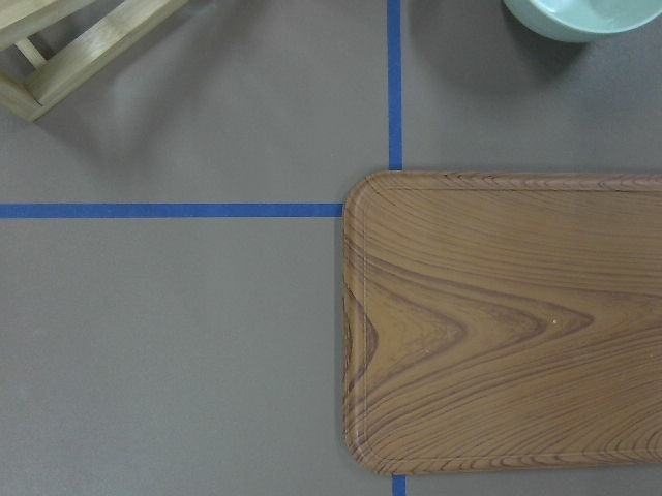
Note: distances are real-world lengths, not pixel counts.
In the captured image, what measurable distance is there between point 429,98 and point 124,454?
336 millimetres

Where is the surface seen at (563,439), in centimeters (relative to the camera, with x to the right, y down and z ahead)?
(16.8, 13.7, 34.8)

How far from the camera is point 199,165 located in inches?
13.52

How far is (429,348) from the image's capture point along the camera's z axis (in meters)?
0.34

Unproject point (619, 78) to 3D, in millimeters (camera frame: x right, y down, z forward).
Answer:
(220, -133, 367)

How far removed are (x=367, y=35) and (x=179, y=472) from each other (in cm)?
34.2

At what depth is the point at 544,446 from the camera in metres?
0.35

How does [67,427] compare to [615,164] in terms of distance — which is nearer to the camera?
[67,427]

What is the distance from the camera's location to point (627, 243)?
1.163 ft

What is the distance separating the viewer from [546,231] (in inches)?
13.76

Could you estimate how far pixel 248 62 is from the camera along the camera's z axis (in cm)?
34.8

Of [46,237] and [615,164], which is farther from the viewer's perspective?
[615,164]

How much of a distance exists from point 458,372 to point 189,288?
0.656ft

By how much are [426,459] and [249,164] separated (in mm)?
244

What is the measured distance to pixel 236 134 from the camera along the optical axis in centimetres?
34.6

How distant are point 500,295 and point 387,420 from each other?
0.12 metres

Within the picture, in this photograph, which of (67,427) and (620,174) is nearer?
(67,427)

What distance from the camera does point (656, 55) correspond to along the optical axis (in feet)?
1.21

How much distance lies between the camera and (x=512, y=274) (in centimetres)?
34.7

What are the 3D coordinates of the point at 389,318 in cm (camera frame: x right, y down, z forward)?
(4.1, 4.8, 33.9)

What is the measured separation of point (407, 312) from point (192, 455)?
18.1 centimetres
